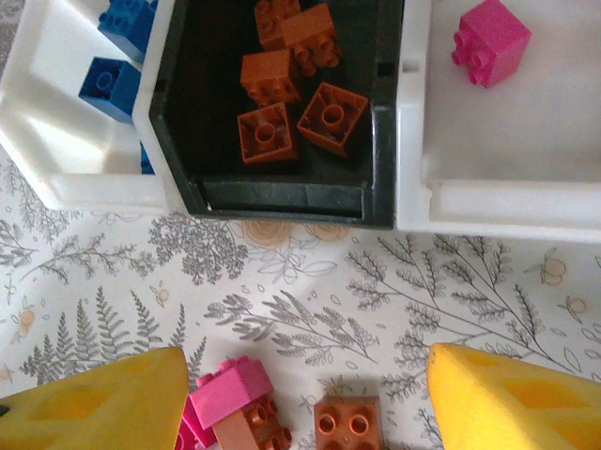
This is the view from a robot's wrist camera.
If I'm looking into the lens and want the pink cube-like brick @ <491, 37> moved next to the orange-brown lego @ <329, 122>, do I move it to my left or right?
right
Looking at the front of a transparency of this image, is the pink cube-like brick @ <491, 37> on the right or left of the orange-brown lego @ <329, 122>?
right
